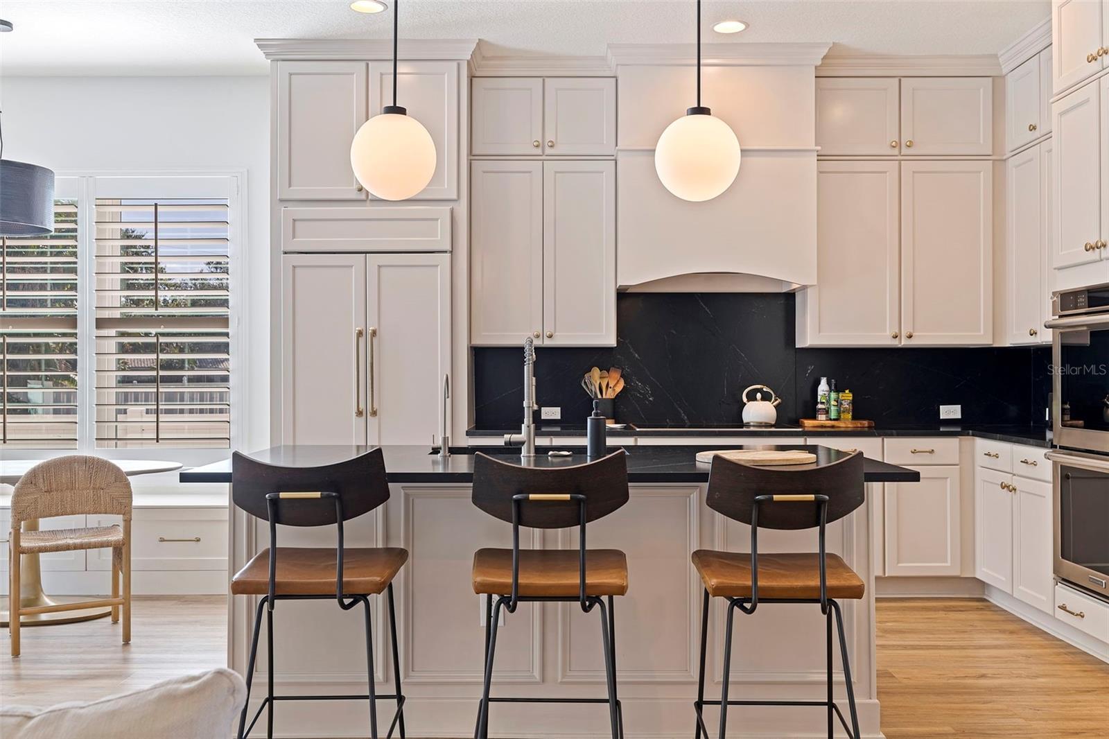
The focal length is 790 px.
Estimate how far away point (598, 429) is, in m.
2.54
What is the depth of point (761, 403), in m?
4.35
